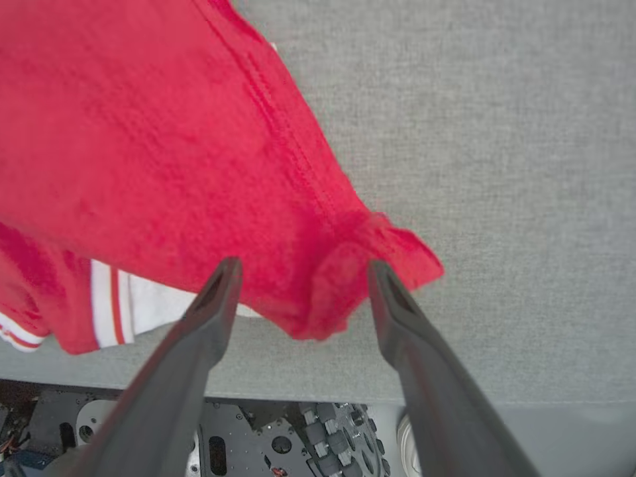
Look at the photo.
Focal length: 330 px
The point at 294,172 sits 13.8 cm from the camera.
The picture puts the point at 297,20 at a depth of 13.6 cm.
Between the point at 169,354 and the point at 364,182, the more distant from the lens is the point at 364,182.
The camera sees the point at 598,256 at a depth of 15.7 cm.
Looking through the camera, the point at 519,268 is about 15.9 cm away.
